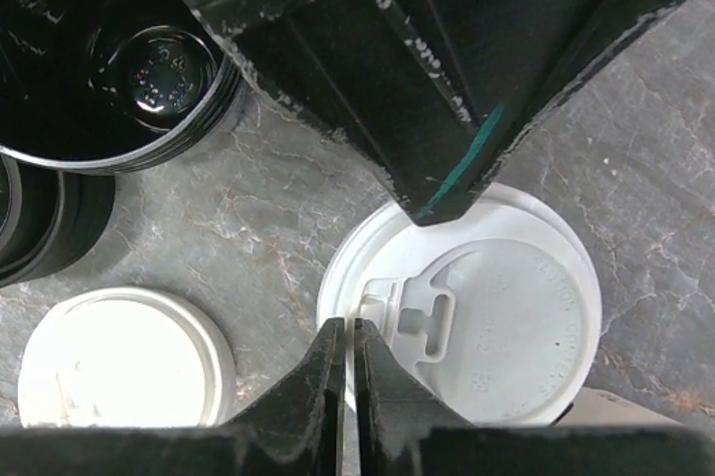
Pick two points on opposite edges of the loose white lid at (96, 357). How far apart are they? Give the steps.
True size ≈ 8.9 cm
Endpoints: (22, 357), (232, 357)
Apparent size = 232 - 22 = 210 px
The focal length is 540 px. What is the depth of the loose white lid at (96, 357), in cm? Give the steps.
Distance = focal length × true size / apparent size = 540 × 8.9 / 210 = 22.9 cm
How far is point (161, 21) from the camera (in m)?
0.223
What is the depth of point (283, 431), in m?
0.078
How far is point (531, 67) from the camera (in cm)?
9.2
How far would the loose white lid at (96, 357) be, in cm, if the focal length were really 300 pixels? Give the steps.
Distance = focal length × true size / apparent size = 300 × 8.9 / 210 = 12.7 cm
